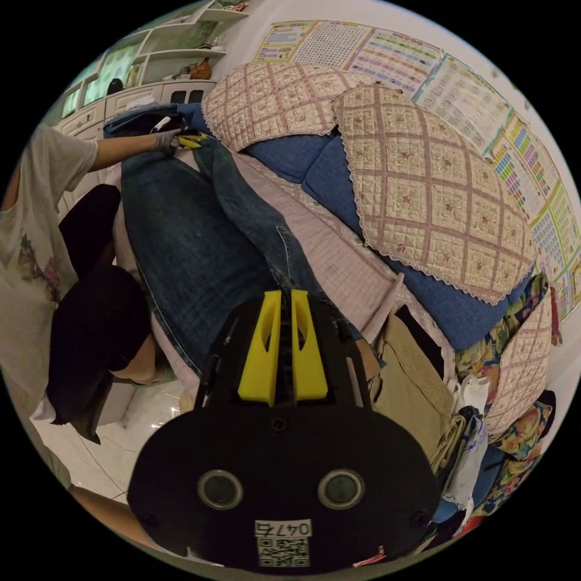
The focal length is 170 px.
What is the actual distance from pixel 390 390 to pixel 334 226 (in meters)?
0.721

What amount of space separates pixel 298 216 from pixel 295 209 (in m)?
0.051

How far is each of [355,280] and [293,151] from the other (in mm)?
787

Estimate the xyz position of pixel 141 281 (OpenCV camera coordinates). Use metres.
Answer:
(-0.427, -0.032, 0.368)

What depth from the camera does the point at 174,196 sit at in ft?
1.716

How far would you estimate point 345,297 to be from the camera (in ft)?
1.915

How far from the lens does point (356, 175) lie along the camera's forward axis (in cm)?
62.5

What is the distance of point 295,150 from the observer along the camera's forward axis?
29.54 inches

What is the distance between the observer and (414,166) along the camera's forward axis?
0.496 meters

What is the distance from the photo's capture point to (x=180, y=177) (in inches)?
23.09

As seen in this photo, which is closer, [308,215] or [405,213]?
[405,213]

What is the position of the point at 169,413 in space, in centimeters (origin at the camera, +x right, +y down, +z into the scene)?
(-77.3, 75.6, 72.9)

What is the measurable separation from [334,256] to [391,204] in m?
0.356

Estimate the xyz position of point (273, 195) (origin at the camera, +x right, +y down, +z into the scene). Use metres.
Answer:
(-0.088, -0.466, 0.734)

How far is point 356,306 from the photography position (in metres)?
0.580

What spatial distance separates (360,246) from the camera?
30.95 inches

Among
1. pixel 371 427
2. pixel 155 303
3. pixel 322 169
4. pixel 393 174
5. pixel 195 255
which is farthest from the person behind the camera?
pixel 322 169

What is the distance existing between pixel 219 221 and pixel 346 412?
62.8 cm

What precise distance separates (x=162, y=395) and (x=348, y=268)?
1296mm

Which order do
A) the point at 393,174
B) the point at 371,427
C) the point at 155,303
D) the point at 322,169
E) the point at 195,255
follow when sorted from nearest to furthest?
the point at 371,427
the point at 155,303
the point at 195,255
the point at 393,174
the point at 322,169

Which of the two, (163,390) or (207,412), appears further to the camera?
(163,390)

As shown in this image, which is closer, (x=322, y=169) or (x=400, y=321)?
(x=400, y=321)

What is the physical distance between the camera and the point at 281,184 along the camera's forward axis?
2.710 ft
